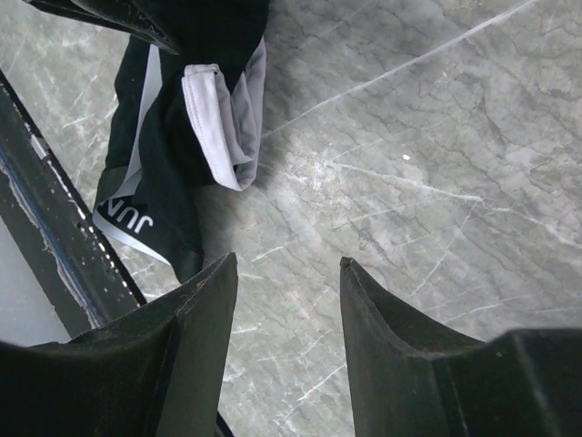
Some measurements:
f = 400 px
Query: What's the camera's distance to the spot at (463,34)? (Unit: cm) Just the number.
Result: 20.2
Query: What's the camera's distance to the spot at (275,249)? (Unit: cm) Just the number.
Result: 27.9
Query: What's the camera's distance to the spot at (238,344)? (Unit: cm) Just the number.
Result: 30.7
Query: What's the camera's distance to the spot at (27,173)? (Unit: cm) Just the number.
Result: 42.5
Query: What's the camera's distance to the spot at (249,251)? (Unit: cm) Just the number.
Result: 29.0
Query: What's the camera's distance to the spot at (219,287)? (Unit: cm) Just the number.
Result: 11.8
